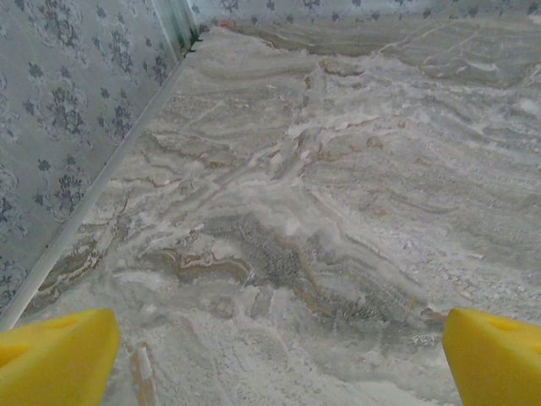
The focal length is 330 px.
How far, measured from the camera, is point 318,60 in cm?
38.2

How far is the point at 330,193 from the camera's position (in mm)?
264

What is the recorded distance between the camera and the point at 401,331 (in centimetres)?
19.5

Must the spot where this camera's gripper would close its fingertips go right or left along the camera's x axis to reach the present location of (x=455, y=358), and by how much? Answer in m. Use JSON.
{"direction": "right", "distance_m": 0.047}

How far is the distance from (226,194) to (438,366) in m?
0.189

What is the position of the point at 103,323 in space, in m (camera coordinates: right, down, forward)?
(-0.046, 0.032, 0.088)

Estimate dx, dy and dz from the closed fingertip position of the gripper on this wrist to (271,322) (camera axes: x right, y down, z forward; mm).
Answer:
(-3, 40, 116)

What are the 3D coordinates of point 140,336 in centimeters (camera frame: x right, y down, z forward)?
(-8.8, 8.7, 21.6)

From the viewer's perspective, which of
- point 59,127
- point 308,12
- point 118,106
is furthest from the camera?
point 308,12

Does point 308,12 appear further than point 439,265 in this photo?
Yes

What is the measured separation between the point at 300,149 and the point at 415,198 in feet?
0.348

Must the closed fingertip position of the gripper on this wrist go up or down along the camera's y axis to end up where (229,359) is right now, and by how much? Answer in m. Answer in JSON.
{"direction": "down", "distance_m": 0.059}

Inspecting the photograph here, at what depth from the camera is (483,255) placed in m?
0.215

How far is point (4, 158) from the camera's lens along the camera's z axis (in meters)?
0.286

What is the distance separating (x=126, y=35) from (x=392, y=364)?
17.89 inches

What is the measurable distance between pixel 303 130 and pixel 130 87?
10.14 inches

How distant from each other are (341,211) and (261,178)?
7.4 centimetres

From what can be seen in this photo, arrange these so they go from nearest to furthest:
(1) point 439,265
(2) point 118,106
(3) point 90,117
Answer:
1. (1) point 439,265
2. (3) point 90,117
3. (2) point 118,106

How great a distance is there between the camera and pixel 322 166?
282mm

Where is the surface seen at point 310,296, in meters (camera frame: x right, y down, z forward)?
(0.023, 0.060, 0.215)

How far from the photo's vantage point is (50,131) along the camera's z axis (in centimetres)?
32.6

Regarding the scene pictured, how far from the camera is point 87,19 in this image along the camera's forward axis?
354mm

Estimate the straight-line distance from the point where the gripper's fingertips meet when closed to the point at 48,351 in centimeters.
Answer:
5.4

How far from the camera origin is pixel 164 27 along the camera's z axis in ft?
1.581

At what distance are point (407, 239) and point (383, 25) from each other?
307 mm

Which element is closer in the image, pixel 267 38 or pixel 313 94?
pixel 313 94

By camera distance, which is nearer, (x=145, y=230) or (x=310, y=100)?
(x=145, y=230)
